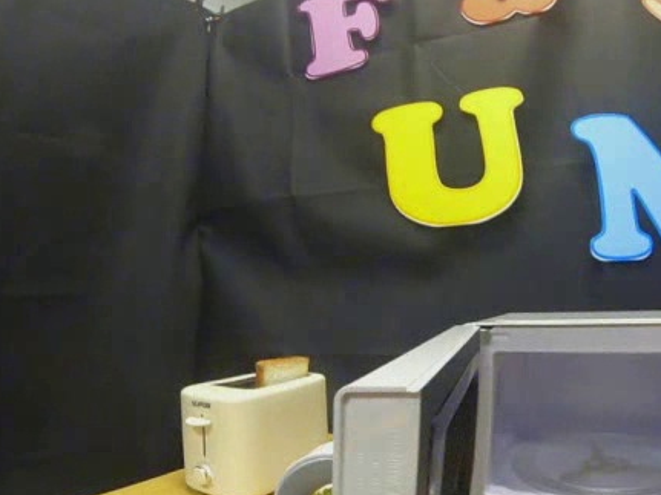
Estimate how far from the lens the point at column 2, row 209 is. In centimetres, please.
Roughly 81.7 cm.

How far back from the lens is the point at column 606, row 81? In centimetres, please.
Roughly 83.9 cm.

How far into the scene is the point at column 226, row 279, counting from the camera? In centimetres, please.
Roughly 113.5 cm.

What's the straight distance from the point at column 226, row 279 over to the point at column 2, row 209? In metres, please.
Roughly 0.531 m.

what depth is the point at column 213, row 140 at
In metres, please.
Roughly 1.258 m.

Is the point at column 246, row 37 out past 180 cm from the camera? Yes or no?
No.

